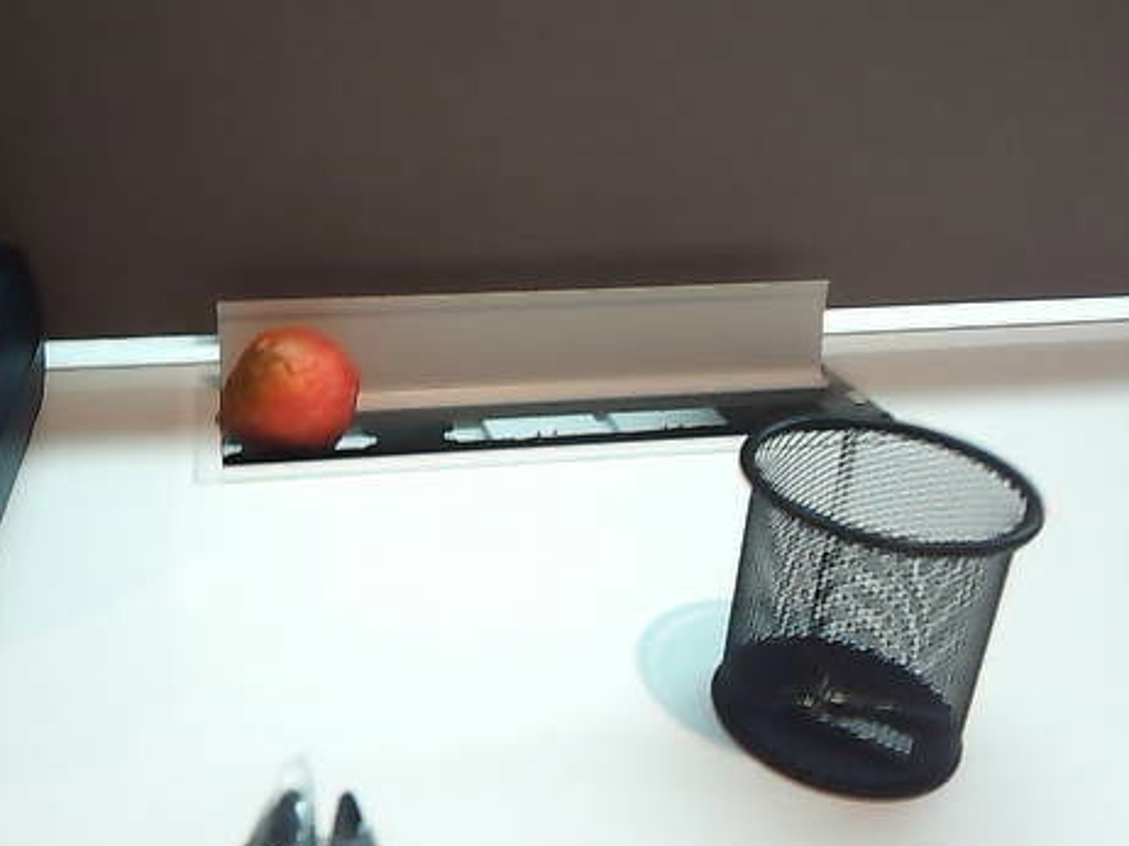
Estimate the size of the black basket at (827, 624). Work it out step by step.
True size: about 12.6 cm
Edge pixels: (792, 773), (912, 426)
Size in the image = sqrt((912 - 792)^2 + (773 - 426)^2) = 367 px
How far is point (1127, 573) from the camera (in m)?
0.49
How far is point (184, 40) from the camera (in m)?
0.58
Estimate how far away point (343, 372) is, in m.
0.58
